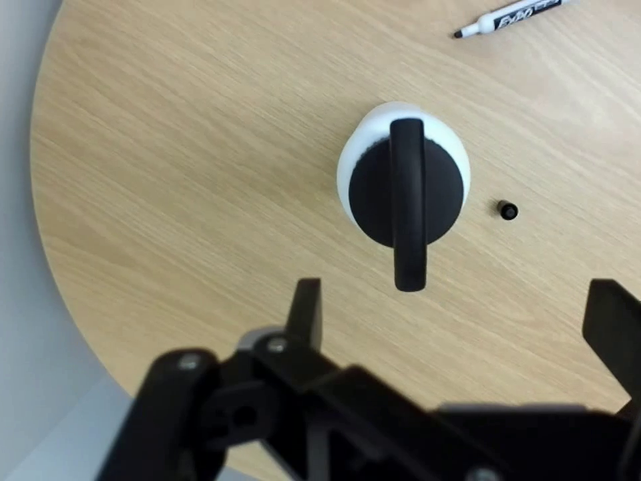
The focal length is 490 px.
With the spot at pixel x=143, y=27 set to zero depth, the spot at pixel x=107, y=417 sits at 32.0 cm.
The spot at pixel x=432, y=111 is at a depth of 49.6 cm.
The distance from the camera to the spot at pixel x=132, y=449 is 8.6 cm.
From the viewpoint of this photo, the spot at pixel x=376, y=383 is 9.3 cm away.
Judging by eye, the spot at pixel x=206, y=274 is 58.3 cm from the camera.
The depth of the spot at pixel x=567, y=331 is 55.1 cm.
